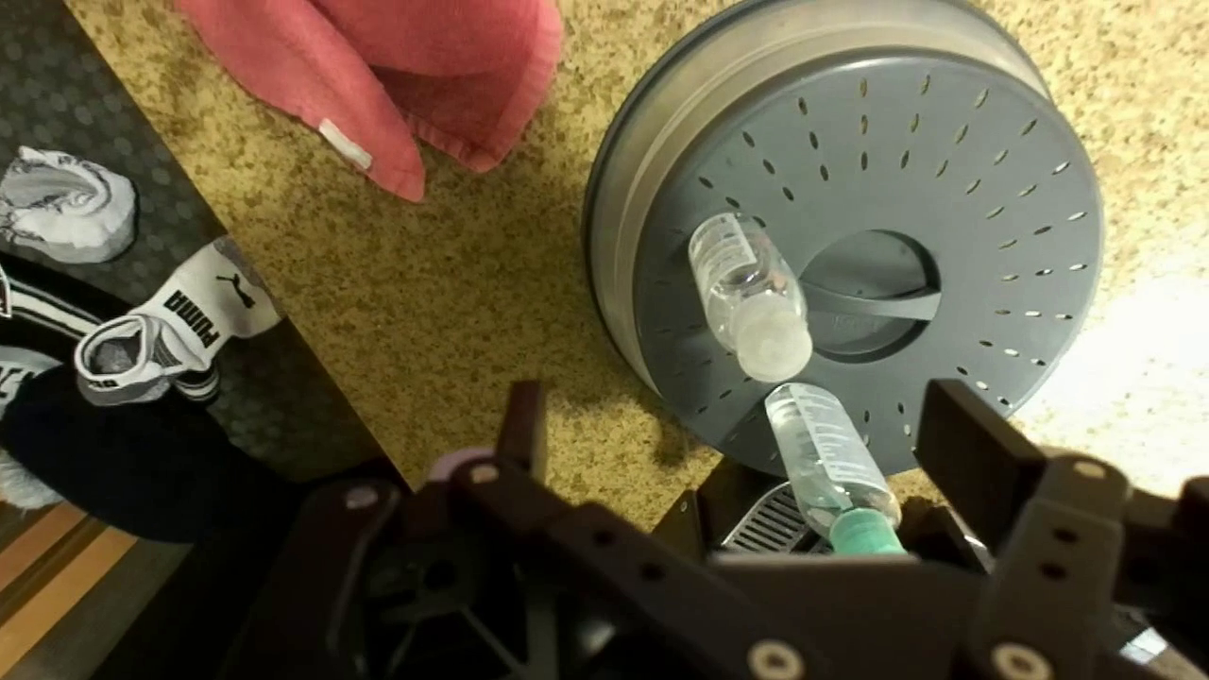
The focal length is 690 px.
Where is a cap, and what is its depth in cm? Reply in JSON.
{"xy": [774, 348], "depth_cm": 22.0}
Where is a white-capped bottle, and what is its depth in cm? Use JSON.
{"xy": [753, 300], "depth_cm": 22.7}
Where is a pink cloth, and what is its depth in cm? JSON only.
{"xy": [388, 67], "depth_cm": 33.0}
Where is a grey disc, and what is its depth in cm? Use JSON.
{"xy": [904, 163], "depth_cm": 28.8}
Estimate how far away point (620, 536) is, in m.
0.09
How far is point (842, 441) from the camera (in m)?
0.29
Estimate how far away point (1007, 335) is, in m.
0.32
